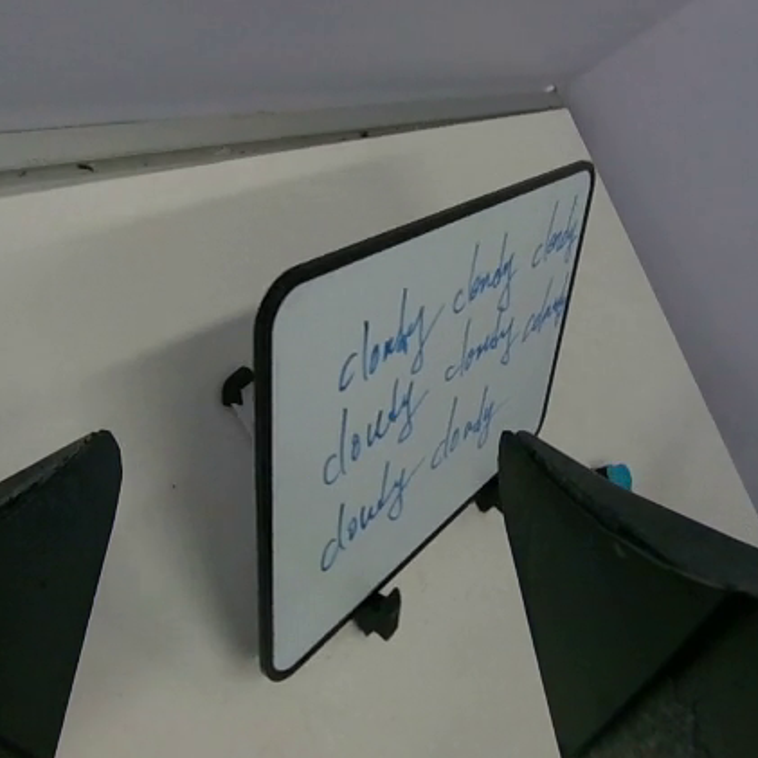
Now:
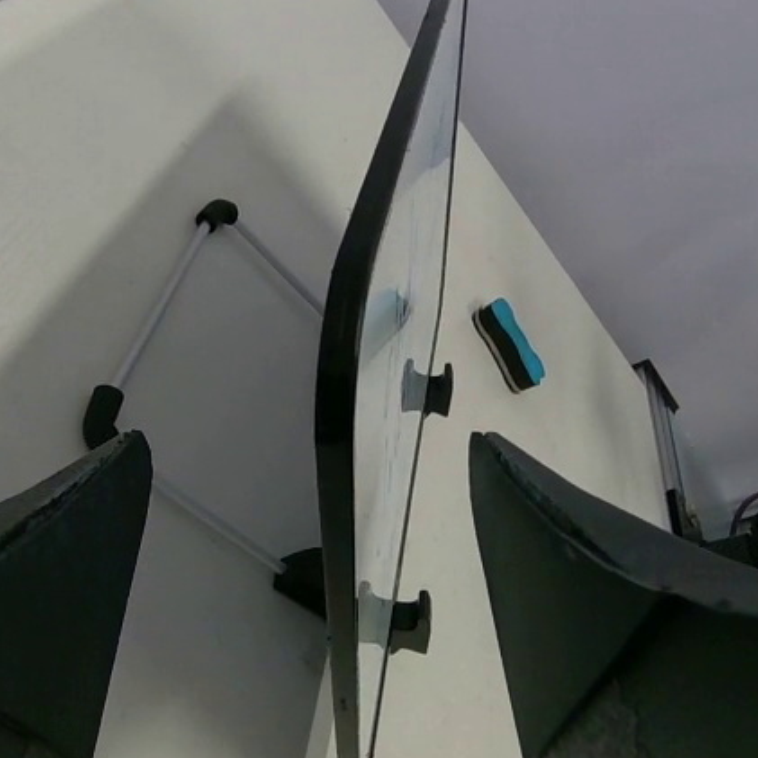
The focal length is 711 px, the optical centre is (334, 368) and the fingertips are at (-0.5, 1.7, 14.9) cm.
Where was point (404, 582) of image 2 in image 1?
[390, 585]
